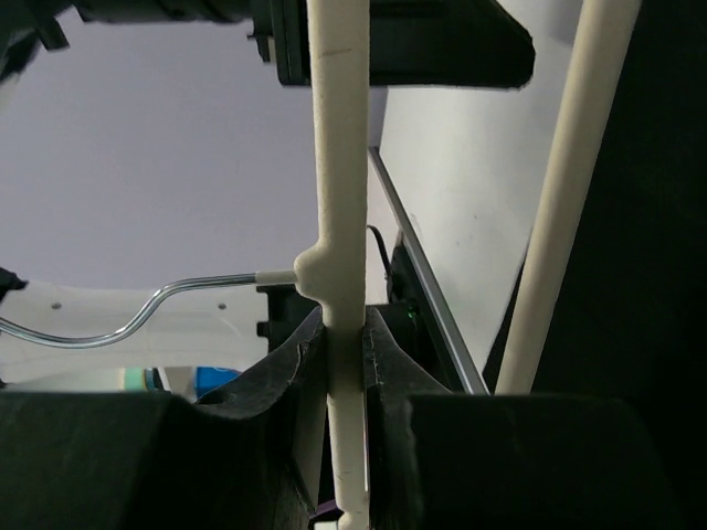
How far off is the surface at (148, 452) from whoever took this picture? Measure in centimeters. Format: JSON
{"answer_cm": 3.2}

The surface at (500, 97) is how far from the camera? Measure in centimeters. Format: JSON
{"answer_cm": 27.1}

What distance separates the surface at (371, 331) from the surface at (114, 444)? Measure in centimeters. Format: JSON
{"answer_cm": 8.7}

